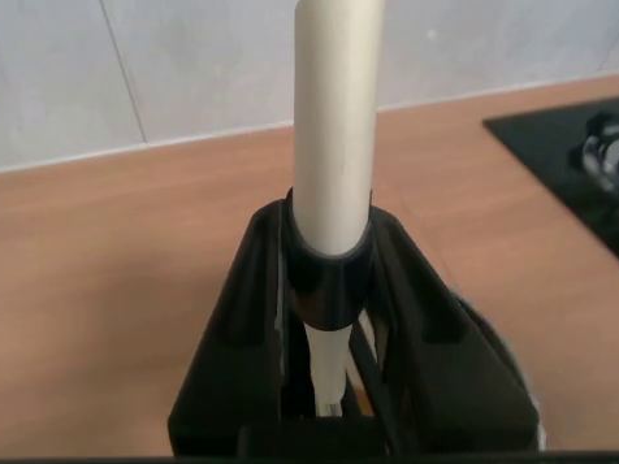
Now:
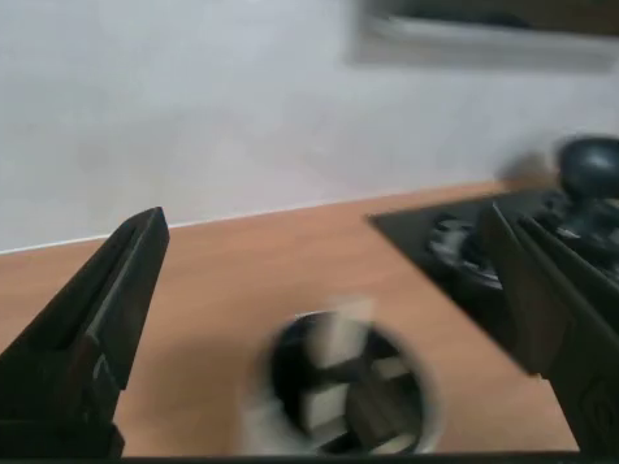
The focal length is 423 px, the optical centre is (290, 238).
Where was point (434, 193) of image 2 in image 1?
[596, 85]
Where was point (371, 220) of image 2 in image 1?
[485, 124]
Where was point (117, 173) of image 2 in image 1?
[149, 65]
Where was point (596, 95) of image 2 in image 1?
out of view
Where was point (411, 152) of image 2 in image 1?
[564, 23]
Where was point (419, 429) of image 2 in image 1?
out of view
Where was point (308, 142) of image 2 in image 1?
[403, 11]
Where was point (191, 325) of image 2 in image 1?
[220, 257]
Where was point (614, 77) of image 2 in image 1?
out of view
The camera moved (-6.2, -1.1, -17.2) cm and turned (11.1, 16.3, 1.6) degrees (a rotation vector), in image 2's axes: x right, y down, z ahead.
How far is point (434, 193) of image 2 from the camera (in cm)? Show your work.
Same point in image 1: (596, 85)
Lens distortion: too large to triangulate
Depth ≈ 107.6 cm
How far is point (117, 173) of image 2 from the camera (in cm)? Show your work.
Same point in image 1: (149, 65)
Lens distortion: small
Corrected for the turn = (149, 65) rotated by (-11.1, -16.3, -1.6) degrees = (7, 143)
Parallax in x = 7 - 117 = -110 px
Pixels from centre = 7 - 290 = -283 px
Depth = (focal length × move right - pixels from centre × move ahead) / parallax = (423 × (-6.2) - (-283) × (-17.2)) / (-110) = (-2622.6 - 4867.6) / (-110) = -7490.2 / (-110) = 68.1 cm
